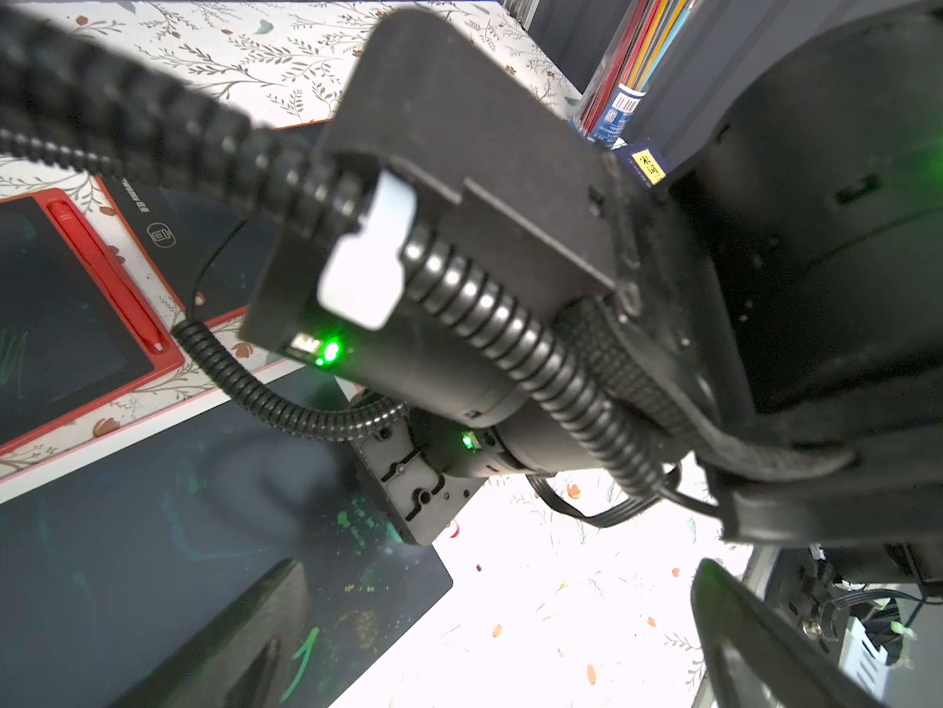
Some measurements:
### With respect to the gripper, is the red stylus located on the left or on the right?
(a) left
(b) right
(a)

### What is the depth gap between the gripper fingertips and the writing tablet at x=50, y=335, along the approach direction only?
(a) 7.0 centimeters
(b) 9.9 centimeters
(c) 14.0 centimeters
(c)

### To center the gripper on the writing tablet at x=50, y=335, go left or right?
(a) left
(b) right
(a)

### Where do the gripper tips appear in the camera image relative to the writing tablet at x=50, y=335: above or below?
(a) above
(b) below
(b)

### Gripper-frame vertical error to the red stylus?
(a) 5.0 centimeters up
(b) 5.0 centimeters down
(a)

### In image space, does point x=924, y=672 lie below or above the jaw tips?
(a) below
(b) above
(a)

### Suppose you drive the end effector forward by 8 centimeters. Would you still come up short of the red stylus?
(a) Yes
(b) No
(a)

